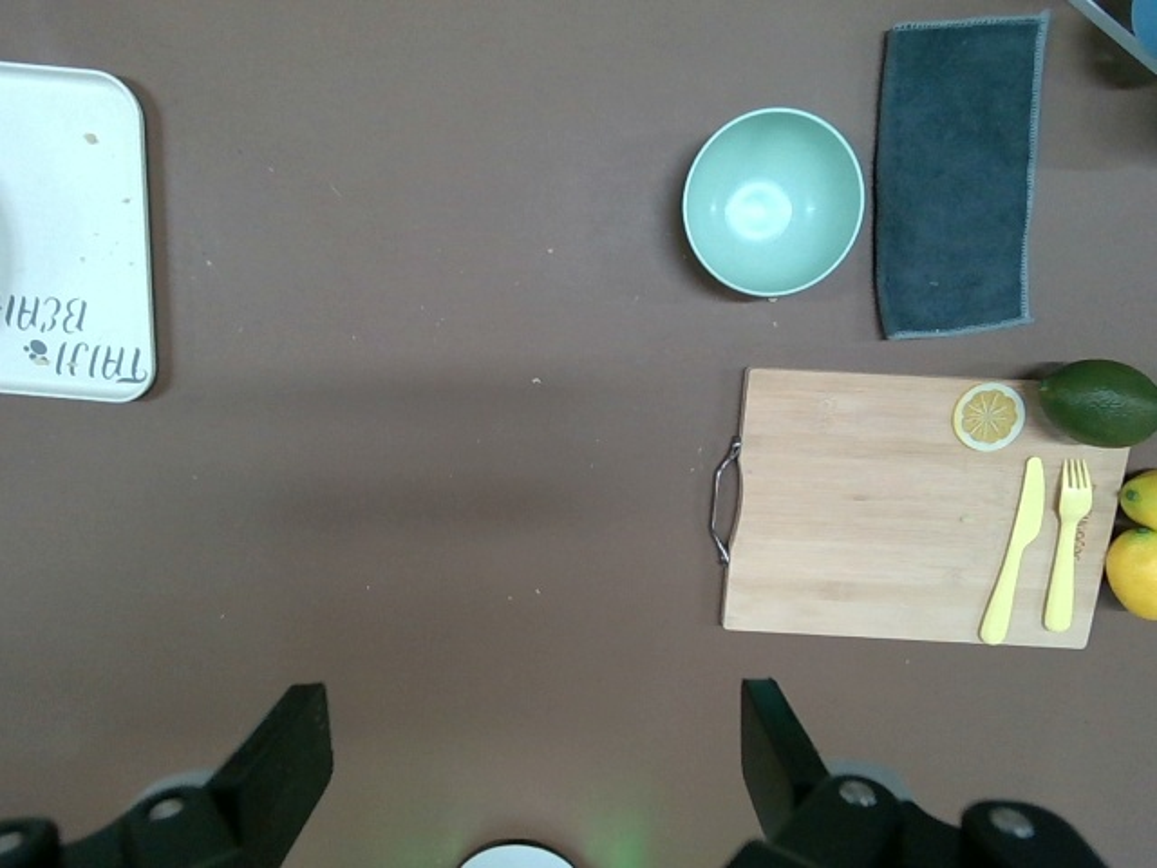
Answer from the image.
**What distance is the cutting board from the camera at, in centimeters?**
60.8

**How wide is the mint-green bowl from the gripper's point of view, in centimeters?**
13.3

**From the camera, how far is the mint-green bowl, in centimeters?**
55.3

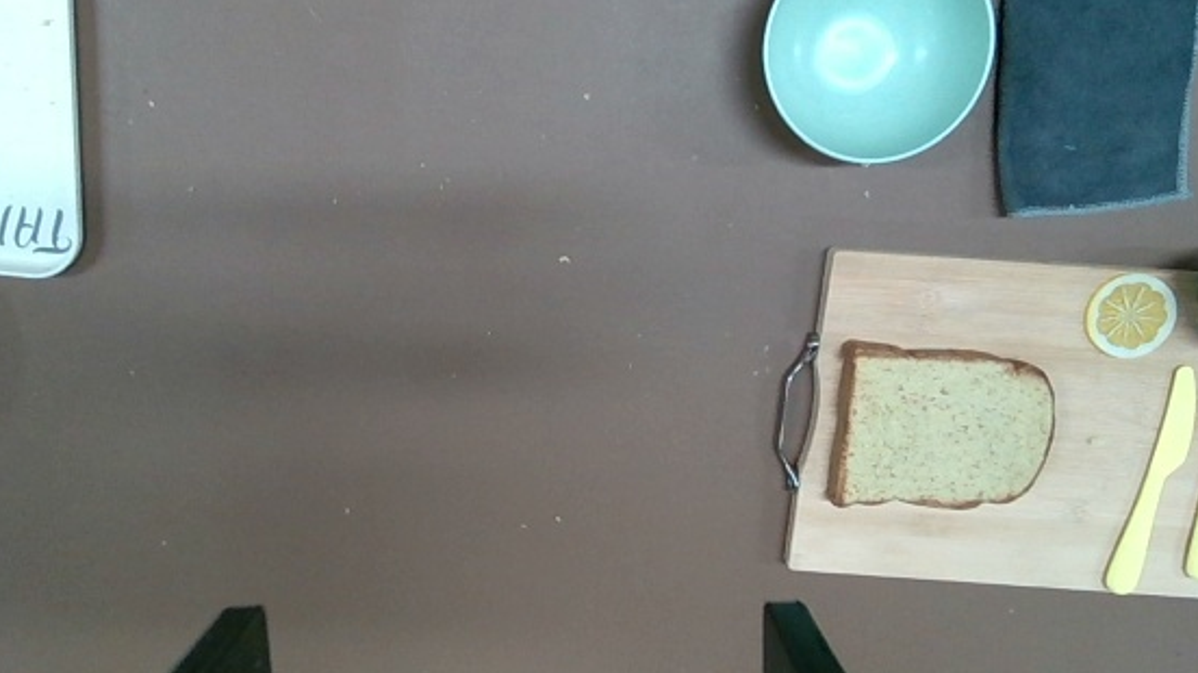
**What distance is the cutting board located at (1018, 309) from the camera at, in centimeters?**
56.2

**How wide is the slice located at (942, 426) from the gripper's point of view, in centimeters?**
14.8

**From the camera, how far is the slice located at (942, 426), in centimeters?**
58.3

